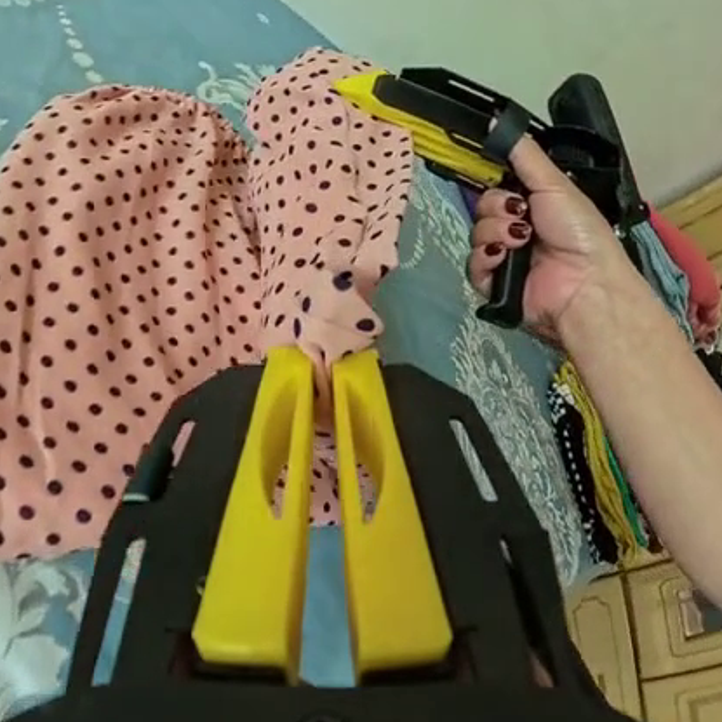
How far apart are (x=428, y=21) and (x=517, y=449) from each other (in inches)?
35.28

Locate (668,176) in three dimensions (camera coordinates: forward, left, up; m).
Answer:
(1.520, -1.131, 0.666)

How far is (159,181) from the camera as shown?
1.125ft

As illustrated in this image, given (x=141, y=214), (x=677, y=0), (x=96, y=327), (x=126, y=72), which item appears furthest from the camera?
(x=677, y=0)

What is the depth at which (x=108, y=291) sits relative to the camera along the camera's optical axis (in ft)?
0.935

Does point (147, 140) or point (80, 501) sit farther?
point (147, 140)

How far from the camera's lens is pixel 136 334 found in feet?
0.937

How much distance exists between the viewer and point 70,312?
0.260 metres

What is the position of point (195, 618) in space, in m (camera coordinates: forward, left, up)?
(0.063, 0.024, -0.038)

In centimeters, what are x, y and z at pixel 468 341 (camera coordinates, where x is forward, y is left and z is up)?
(76.6, -17.1, 3.1)

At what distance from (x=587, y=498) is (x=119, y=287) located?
0.885 m

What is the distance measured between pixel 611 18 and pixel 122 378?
1323 millimetres

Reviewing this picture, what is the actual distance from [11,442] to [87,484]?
0.148ft

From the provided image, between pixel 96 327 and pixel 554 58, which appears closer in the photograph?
pixel 96 327

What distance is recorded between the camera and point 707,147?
139.1 cm

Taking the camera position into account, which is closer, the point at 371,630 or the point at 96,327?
the point at 371,630

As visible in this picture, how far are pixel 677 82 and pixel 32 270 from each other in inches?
64.13

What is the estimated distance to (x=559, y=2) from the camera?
89.9cm

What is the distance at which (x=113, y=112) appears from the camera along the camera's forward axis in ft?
1.041

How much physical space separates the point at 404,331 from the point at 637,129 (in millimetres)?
1273

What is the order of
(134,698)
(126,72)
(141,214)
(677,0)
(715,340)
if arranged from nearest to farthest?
(134,698), (141,214), (126,72), (677,0), (715,340)

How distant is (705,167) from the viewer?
58.82 inches

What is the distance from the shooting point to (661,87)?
115.3cm
